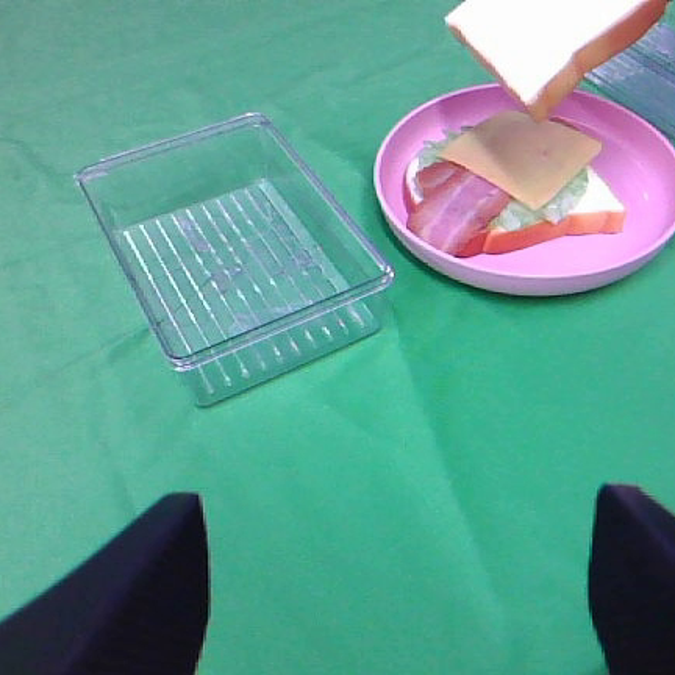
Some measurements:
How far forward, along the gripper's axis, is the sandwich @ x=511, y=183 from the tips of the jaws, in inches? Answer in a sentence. Along the gripper's pointing direction, the sandwich @ x=511, y=183 lies ahead of the fingertips by 16.1 in.
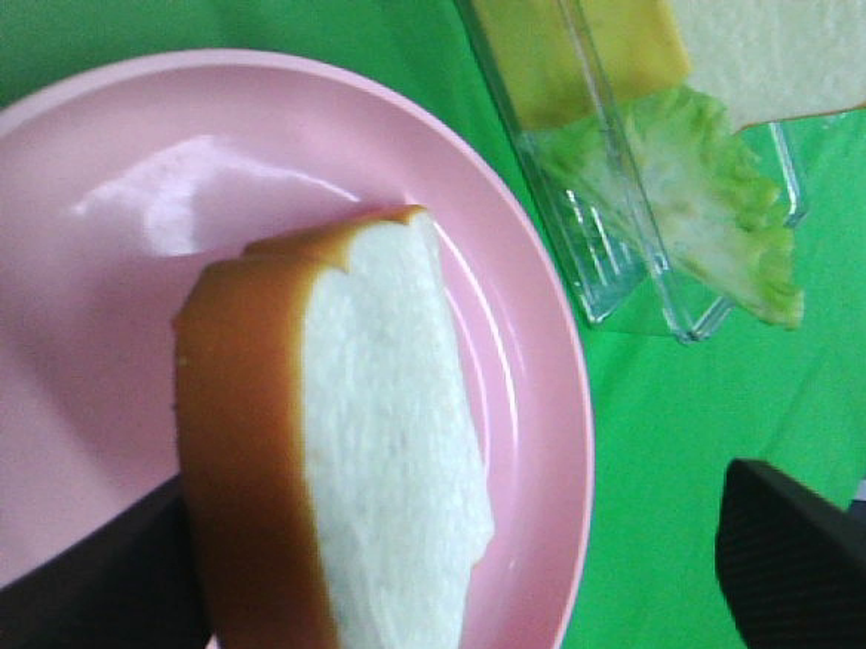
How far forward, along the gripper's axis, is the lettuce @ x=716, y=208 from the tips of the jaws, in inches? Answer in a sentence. Along the gripper's pointing direction, the lettuce @ x=716, y=208 lies ahead of the fingertips by 4.9 in.
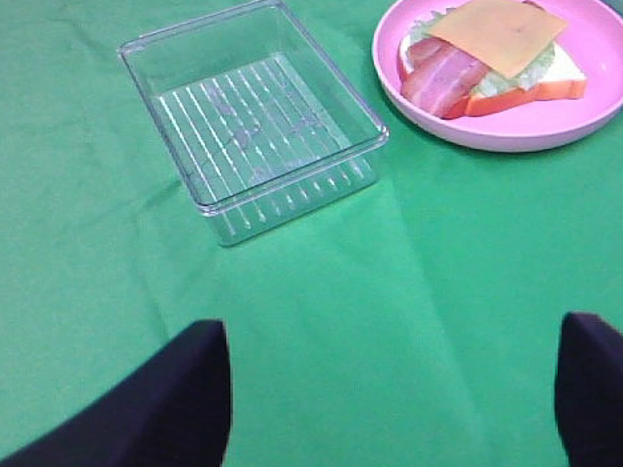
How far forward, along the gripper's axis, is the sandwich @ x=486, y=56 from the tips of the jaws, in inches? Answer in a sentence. Along the gripper's pointing direction, the sandwich @ x=486, y=56 lies ahead of the fingertips by 16.1 in.
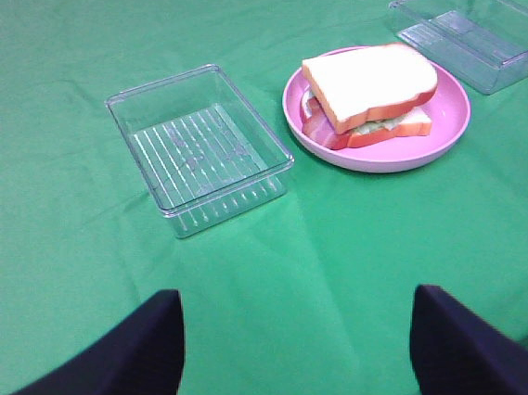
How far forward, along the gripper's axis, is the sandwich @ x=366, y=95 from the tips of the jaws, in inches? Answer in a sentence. Along the gripper's pointing direction, the sandwich @ x=366, y=95 lies ahead of the fingertips by 15.6 in.
